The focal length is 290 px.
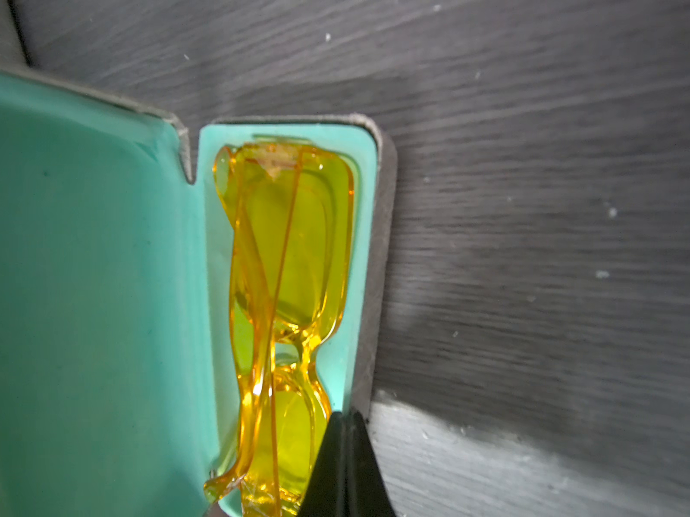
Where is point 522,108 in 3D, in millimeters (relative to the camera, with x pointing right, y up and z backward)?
(44, 35, -71)

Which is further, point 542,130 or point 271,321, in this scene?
point 271,321

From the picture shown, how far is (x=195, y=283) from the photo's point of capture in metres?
0.118

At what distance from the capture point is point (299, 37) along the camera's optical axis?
0.312 feet

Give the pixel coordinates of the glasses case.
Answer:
[374,269]

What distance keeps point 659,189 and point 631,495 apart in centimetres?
7.5

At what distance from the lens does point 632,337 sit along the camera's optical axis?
0.224 feet

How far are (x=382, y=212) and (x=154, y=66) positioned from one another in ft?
0.407

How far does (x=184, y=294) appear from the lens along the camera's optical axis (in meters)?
0.119

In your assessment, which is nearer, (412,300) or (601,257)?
(601,257)

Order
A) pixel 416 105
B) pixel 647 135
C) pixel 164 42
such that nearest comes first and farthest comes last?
pixel 647 135, pixel 416 105, pixel 164 42

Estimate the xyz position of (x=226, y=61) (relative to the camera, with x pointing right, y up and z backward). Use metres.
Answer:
(-0.044, 0.069, -0.111)

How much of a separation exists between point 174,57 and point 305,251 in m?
0.100

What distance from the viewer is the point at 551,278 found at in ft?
0.244

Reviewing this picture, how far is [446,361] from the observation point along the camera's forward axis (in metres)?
0.093

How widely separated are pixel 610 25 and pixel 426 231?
0.058 m

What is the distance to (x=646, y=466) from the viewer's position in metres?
0.072

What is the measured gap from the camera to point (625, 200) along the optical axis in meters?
0.064
